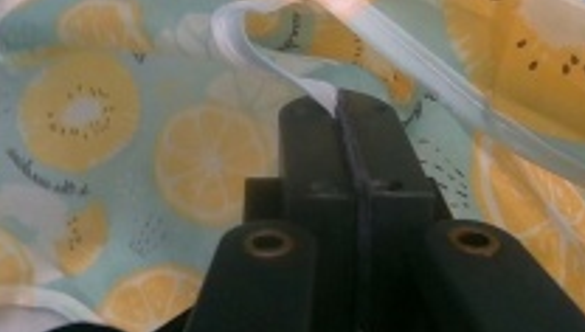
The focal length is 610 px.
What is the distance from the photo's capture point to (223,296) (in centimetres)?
6.4

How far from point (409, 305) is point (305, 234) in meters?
0.02

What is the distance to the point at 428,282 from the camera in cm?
7.2

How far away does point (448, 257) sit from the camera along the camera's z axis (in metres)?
0.07

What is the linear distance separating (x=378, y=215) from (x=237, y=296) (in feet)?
0.08

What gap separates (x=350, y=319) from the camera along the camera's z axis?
8.5 centimetres

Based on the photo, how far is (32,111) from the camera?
0.22 m

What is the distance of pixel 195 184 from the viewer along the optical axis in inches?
9.38

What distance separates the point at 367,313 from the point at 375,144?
25mm

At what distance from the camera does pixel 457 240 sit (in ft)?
0.25

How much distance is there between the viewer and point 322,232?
0.270 feet

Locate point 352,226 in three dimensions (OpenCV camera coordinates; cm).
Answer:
(0.8, 0.8, 8.3)

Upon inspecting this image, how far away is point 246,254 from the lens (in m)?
0.07

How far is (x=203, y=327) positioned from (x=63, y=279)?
0.20m

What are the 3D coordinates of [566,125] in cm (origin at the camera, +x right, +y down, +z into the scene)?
(6.5, -1.0, 14.7)

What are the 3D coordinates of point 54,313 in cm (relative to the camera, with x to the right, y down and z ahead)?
(-9.2, 5.7, 24.0)

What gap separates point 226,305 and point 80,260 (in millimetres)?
200
